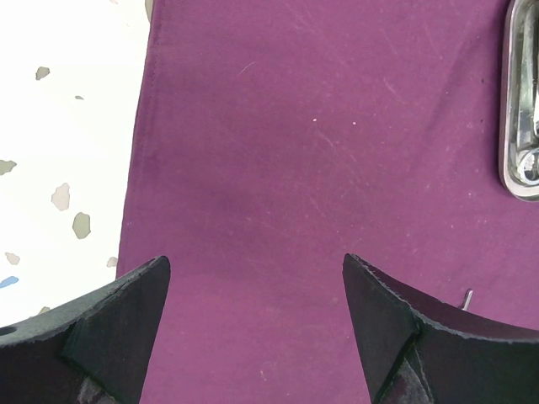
the purple cloth located at x=309, y=132 distance from fingertips - 11 cm
